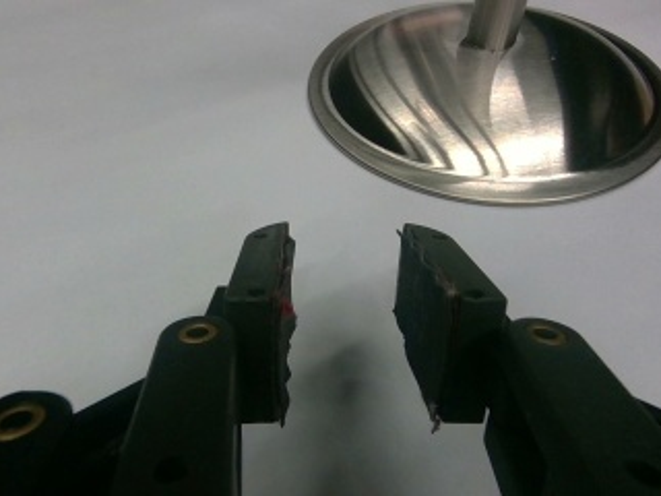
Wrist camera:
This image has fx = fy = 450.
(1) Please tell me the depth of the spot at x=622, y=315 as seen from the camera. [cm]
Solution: 12.8 cm
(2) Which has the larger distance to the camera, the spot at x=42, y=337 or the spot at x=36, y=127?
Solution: The spot at x=36, y=127
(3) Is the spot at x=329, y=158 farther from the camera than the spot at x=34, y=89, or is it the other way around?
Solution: The spot at x=34, y=89
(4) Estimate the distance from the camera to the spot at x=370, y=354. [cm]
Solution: 12.3 cm
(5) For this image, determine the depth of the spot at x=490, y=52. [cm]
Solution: 17.2 cm
